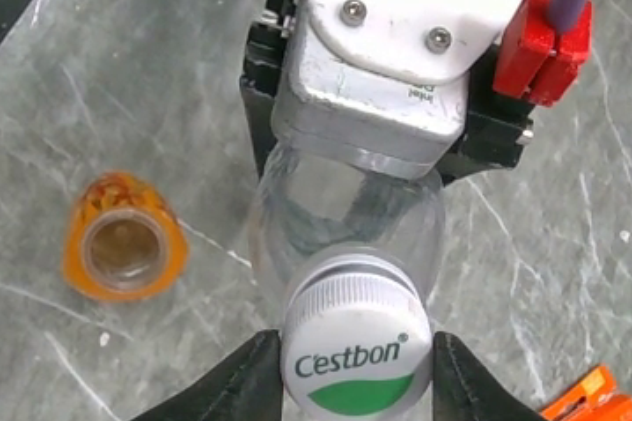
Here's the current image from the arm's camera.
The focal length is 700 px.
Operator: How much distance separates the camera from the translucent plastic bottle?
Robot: 13.9 centimeters from the camera.
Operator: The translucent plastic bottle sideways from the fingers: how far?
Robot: From here, 0.4 centimeters right.
